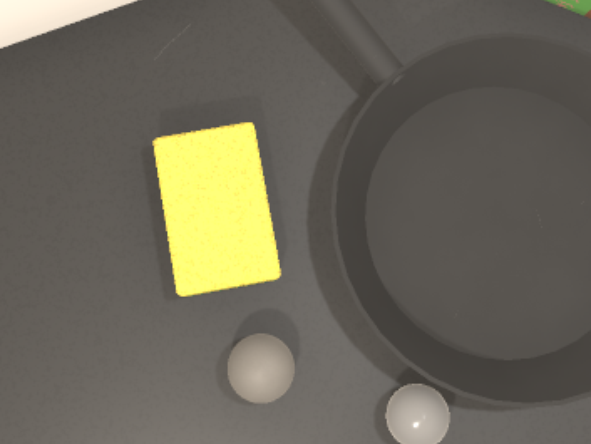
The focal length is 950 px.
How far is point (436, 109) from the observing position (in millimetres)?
662

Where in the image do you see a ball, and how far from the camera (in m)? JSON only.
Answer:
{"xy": [260, 367], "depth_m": 0.600}

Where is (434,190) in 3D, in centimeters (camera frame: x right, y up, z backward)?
(9.5, 2.2, -65.6)

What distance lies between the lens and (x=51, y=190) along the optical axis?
64.6 centimetres

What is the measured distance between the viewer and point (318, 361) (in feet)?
2.114

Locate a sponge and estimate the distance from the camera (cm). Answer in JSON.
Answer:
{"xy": [216, 210], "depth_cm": 61.8}

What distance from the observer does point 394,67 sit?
621 millimetres

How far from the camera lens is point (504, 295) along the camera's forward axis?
65.1cm

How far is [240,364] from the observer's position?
60.4 cm

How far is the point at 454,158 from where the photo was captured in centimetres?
65.9

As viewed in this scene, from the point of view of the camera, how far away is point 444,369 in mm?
617
